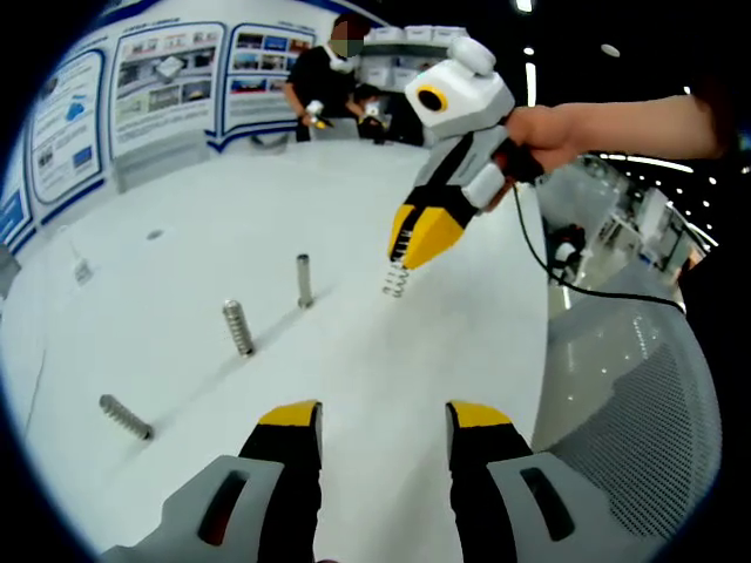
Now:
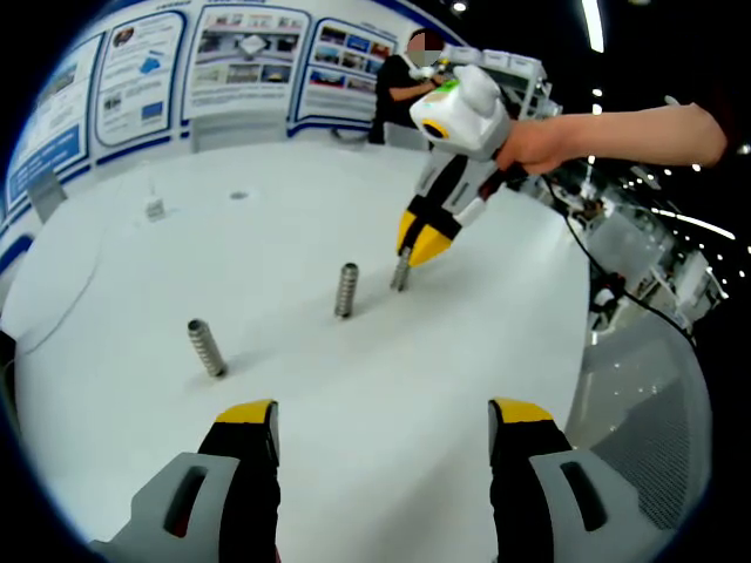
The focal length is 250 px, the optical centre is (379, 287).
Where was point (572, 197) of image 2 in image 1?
hidden
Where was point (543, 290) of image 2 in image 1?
[490, 263]
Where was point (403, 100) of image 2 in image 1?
[327, 92]
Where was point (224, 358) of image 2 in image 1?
[146, 421]
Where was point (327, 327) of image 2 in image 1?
[233, 369]
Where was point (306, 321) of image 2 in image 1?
[213, 366]
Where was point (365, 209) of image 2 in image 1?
[278, 217]
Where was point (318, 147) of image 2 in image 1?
[240, 158]
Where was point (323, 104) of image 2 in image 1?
[248, 112]
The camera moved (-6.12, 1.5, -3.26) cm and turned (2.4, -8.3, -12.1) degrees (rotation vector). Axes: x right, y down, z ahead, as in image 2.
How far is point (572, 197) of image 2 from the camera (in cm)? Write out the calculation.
Match in image 1: hidden, so can't triangulate
Depth by eye ≈ 391.8 cm
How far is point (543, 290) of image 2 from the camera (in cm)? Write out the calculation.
Match in image 1: (490, 263)
Lens distortion: too large to triangulate
Depth by eye ≈ 37.6 cm
